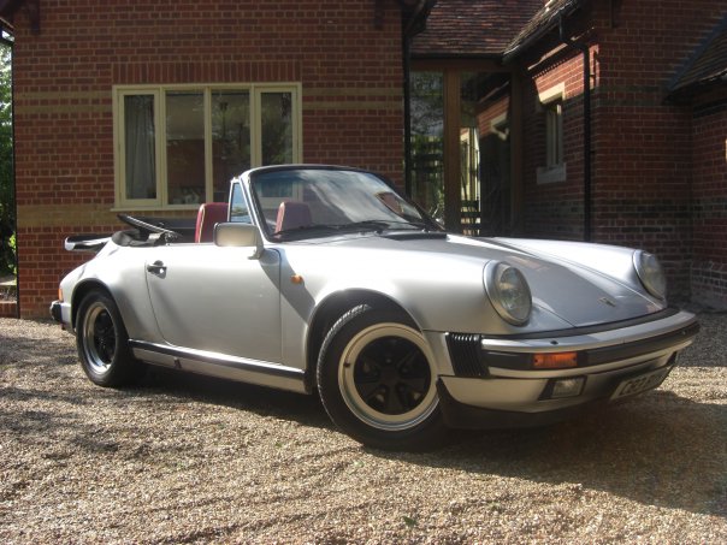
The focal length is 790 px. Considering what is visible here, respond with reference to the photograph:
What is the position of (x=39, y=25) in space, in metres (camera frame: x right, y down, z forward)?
(-3.60, -2.74, 8.78)

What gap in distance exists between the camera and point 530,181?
11938 mm

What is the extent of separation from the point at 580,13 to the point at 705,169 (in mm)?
2443

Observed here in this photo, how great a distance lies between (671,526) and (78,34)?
321 inches

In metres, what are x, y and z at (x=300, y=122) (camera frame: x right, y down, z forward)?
(-0.71, -1.68, 8.87)

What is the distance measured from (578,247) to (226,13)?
19.2 feet

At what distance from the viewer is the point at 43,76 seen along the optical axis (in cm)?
885

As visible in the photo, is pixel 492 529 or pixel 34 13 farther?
pixel 34 13

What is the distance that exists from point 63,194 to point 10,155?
11.7m

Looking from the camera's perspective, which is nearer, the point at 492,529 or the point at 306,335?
the point at 492,529

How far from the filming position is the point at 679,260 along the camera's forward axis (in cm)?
970

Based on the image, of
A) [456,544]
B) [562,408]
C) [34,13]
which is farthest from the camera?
[34,13]

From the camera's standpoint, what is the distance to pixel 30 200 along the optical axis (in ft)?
29.1

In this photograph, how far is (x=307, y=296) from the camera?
391cm

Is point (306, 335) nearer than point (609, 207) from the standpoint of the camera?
Yes

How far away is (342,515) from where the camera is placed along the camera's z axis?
298cm

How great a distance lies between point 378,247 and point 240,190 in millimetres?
1124

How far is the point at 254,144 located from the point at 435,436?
593cm

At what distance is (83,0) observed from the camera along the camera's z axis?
8.82 m

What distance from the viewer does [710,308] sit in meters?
9.05

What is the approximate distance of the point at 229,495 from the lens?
3229 mm

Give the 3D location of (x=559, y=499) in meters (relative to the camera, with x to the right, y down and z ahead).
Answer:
(0.77, 0.89, 3.10)

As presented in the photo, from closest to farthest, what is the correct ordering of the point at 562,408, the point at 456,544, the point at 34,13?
the point at 456,544
the point at 562,408
the point at 34,13
